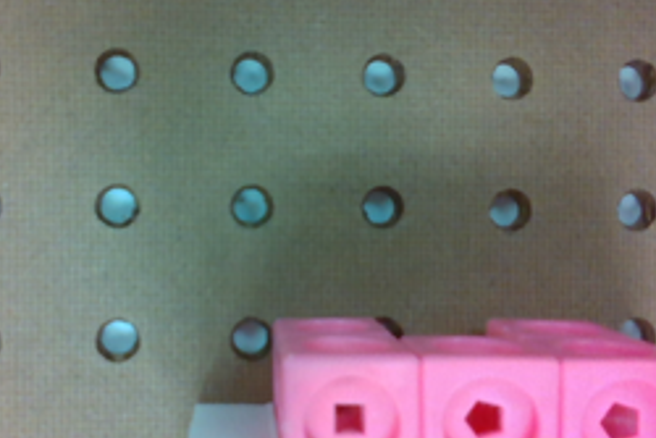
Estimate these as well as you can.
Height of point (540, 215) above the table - 0.0cm
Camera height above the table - 15.4cm
